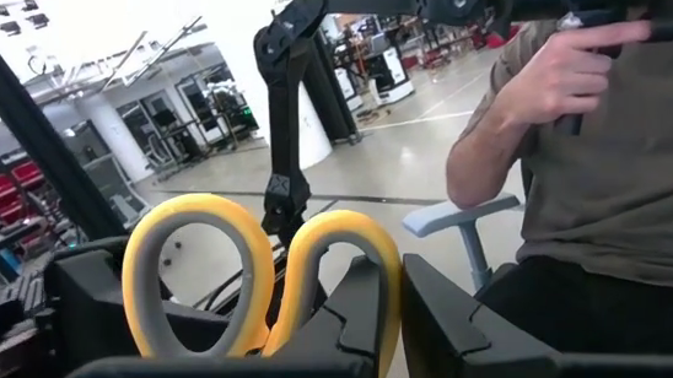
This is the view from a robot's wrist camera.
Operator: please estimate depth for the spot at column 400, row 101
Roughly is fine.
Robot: 6.0 m
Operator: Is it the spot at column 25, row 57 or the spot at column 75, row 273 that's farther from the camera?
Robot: the spot at column 25, row 57
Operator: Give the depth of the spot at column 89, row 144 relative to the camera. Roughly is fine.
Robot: 5.8 m
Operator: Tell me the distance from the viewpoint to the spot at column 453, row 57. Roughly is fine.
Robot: 6.4 m
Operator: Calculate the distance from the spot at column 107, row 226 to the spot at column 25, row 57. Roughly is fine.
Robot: 6.3 m
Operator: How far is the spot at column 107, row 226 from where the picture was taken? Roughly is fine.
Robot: 0.5 m
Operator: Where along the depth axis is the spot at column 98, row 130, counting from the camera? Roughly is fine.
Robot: 5.8 m
